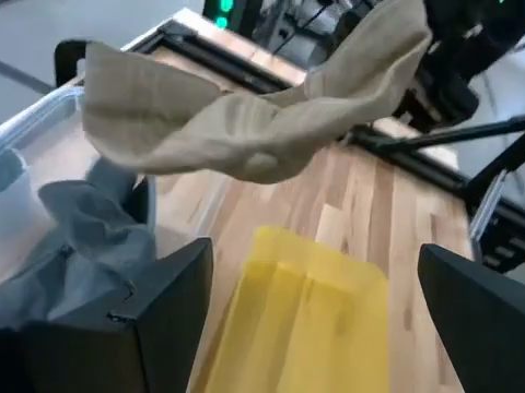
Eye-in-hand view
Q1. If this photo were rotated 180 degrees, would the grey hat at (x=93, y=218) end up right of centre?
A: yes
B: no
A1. A

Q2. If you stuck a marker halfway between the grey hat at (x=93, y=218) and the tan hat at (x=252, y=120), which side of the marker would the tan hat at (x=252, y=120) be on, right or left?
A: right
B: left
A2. A

